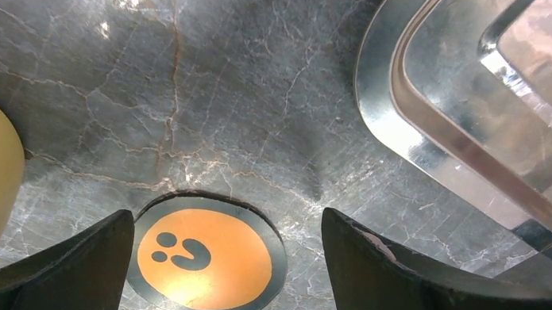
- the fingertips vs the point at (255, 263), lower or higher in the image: higher
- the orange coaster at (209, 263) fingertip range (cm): 3.8
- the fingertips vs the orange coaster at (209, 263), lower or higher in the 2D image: higher
